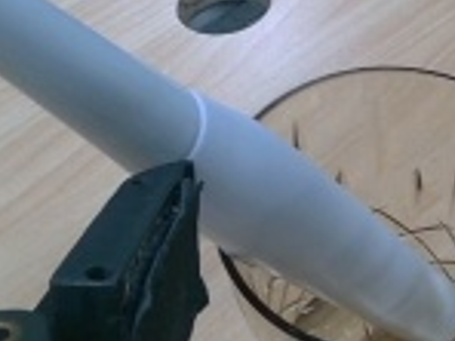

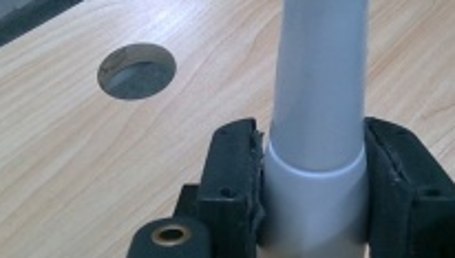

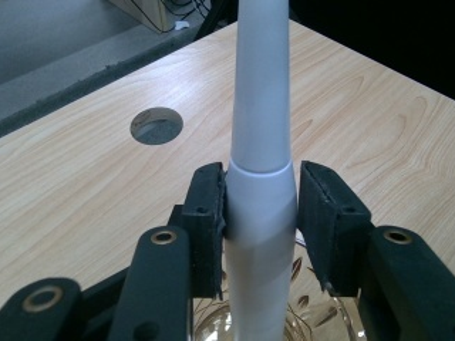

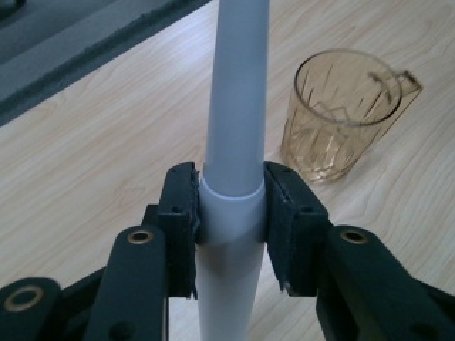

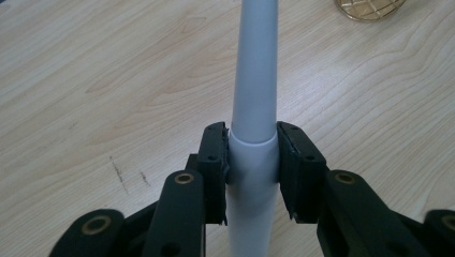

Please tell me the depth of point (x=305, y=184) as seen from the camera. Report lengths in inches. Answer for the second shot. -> 3.4
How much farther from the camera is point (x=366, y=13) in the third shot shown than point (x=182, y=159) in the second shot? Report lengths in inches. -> 32.2
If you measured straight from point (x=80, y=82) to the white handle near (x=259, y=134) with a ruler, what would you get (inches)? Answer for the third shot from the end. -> 54.1
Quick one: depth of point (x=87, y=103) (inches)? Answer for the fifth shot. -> 9.9
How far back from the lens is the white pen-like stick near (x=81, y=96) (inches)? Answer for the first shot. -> 4.7
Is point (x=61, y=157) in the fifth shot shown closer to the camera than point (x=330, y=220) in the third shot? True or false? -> False
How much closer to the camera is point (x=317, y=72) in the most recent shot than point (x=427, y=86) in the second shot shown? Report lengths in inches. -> 2.0
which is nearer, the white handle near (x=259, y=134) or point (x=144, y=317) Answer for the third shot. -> point (x=144, y=317)
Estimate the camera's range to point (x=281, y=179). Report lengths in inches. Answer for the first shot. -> 5.1
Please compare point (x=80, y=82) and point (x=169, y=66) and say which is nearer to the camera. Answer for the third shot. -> point (x=169, y=66)
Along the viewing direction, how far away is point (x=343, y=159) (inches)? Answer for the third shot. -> 10.7
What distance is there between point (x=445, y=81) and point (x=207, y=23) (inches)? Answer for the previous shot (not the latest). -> 11.9
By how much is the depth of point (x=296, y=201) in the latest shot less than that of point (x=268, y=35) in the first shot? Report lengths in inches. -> 10.0
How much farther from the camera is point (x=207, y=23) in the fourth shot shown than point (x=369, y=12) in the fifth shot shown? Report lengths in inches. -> 7.9
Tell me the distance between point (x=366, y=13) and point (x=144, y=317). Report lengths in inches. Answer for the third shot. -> 50.8
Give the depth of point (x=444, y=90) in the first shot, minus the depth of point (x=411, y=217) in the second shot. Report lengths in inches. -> 3.5
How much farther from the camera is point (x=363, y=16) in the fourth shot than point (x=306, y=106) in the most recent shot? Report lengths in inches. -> 8.0
